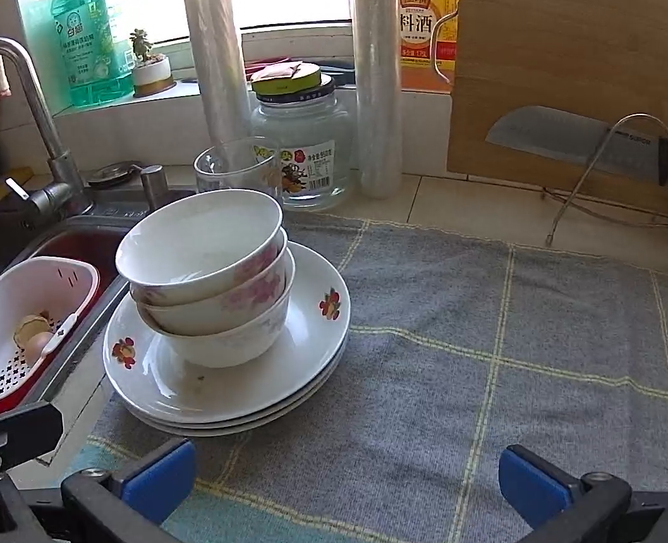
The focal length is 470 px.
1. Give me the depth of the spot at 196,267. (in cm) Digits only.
31.9
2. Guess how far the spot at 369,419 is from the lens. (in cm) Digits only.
29.1
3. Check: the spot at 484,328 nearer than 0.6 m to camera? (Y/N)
Y
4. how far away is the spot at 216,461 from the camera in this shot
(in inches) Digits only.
10.8
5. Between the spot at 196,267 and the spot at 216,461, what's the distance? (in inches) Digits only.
5.2
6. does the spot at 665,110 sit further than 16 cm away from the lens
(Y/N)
Y
